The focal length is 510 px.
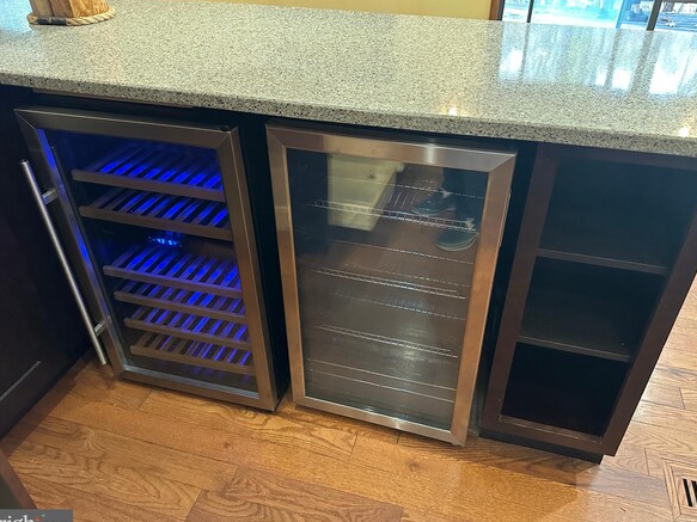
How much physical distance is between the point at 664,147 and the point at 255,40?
3.43ft

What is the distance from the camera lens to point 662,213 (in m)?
1.19

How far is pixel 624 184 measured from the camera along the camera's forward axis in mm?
1266

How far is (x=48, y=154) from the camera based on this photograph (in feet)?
4.10

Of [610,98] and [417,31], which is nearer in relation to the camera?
[610,98]

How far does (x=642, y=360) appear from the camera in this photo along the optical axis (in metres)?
1.17

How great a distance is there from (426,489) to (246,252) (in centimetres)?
82

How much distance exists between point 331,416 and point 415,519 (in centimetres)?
40

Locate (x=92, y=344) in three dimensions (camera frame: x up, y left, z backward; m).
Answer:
(-0.27, 0.84, -1.70)

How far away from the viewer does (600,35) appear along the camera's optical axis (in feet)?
4.80

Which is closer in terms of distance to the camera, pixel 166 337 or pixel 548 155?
pixel 548 155

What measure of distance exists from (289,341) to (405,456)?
0.48 meters

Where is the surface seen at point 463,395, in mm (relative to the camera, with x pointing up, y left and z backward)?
(-366, -312, -1386)

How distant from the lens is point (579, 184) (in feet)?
4.22

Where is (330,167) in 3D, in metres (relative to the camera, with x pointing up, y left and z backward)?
(0.23, 0.04, -1.23)

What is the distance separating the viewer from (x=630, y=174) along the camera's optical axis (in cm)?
126

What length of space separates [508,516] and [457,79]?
112 centimetres

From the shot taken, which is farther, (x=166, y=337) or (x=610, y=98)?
(x=166, y=337)

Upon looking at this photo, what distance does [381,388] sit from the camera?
5.04 ft

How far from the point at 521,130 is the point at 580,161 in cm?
46

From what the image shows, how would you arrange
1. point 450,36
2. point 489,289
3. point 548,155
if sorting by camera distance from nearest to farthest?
point 548,155 < point 489,289 < point 450,36

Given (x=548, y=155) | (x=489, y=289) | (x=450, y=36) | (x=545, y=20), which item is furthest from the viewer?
(x=545, y=20)

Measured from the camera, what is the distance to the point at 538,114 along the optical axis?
952 mm
